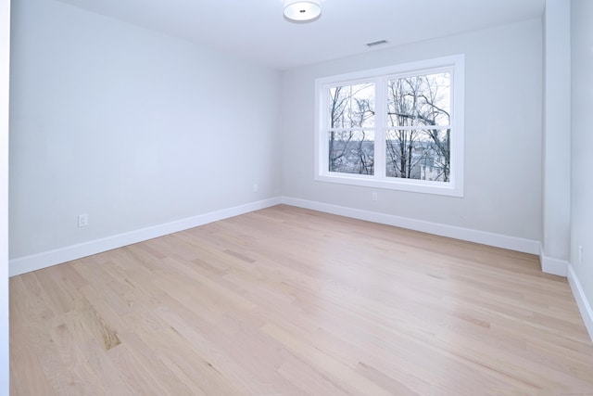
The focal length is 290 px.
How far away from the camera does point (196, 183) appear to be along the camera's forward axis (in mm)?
4113

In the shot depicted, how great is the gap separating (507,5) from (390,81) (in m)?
1.55

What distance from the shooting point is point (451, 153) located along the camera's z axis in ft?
12.1

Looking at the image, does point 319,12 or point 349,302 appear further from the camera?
point 319,12

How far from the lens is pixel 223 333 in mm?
1828

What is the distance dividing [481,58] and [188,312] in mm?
3910

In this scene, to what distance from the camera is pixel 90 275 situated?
8.59 ft

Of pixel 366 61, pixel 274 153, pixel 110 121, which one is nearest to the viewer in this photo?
pixel 110 121

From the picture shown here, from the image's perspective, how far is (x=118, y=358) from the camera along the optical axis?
1.61m

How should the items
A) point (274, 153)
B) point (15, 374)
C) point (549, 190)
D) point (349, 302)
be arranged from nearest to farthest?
point (15, 374), point (349, 302), point (549, 190), point (274, 153)

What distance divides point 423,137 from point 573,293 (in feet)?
7.67

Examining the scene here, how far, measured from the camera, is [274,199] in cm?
545

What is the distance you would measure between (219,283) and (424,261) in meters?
2.00

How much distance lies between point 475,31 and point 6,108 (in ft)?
13.5

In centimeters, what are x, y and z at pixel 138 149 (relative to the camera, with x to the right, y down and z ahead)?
(-184, -56, 343)

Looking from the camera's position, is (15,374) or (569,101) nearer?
(15,374)

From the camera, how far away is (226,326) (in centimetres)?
189

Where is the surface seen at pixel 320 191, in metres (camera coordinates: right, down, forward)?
(0.40, -0.11, 5.00)

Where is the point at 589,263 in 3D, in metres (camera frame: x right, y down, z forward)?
(1.90, 0.43, 1.92)

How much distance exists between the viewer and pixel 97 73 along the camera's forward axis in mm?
3012

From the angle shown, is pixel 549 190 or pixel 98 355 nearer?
pixel 98 355

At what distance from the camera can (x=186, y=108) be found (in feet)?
12.7

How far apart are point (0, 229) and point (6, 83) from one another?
396mm
